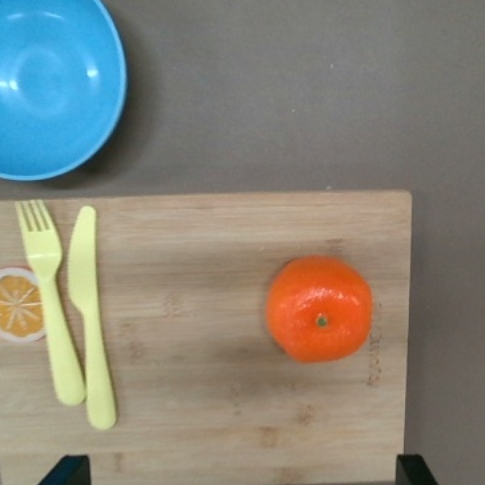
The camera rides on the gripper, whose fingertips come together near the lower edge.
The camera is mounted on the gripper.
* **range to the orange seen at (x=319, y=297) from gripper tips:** 18.3 cm
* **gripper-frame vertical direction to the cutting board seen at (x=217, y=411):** down
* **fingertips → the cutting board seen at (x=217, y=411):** 25.5 cm
